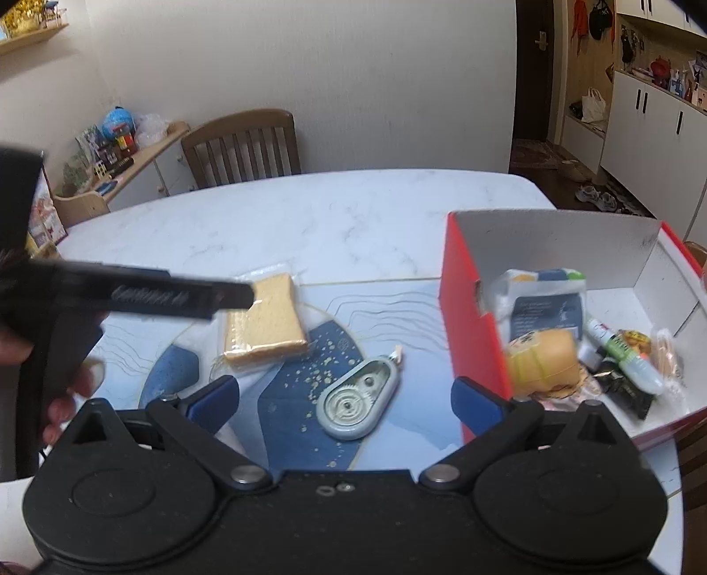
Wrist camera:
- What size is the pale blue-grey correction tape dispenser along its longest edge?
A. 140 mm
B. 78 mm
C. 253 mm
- B. 78 mm
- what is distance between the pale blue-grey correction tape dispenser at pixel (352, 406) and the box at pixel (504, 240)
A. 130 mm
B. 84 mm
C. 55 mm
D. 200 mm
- D. 200 mm
